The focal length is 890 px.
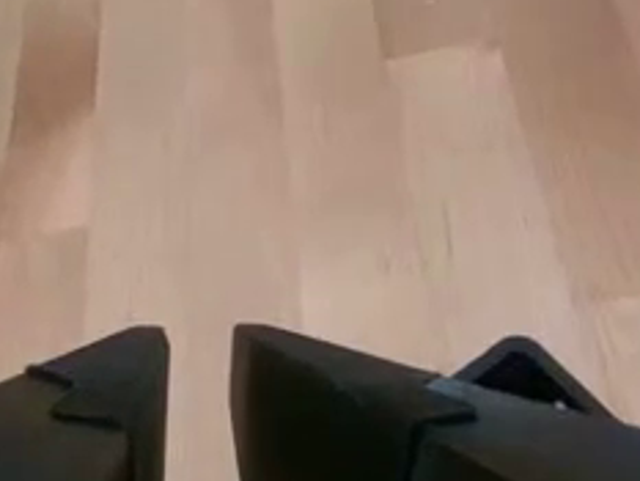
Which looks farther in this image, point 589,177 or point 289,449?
point 589,177

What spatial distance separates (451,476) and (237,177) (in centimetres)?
37.3

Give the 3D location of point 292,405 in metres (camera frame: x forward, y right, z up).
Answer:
(0.087, -0.003, -0.016)

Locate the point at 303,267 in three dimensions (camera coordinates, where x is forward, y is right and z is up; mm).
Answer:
(390, -9, -12)

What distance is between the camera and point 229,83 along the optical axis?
1.527ft

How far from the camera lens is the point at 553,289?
14.15 inches

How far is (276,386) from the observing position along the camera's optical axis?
90 millimetres

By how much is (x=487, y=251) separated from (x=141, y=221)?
0.159 m

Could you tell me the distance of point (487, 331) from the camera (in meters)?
0.354

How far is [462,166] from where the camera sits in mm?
405

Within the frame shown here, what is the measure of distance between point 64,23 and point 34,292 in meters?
0.196

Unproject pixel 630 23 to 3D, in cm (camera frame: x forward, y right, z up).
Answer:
(43.0, 13.3, 9.6)

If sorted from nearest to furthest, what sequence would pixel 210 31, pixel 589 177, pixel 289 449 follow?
1. pixel 289 449
2. pixel 589 177
3. pixel 210 31

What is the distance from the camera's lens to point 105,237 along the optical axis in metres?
0.426

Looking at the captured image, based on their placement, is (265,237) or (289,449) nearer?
(289,449)

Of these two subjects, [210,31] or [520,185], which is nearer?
[520,185]

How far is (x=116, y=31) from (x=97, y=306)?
188 millimetres

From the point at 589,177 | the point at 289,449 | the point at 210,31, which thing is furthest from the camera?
the point at 210,31

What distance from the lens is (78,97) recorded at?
1.600 feet

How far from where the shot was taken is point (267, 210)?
413 mm

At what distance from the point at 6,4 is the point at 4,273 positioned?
0.720 feet

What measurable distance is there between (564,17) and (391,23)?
0.258 ft

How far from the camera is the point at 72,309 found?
1.329ft
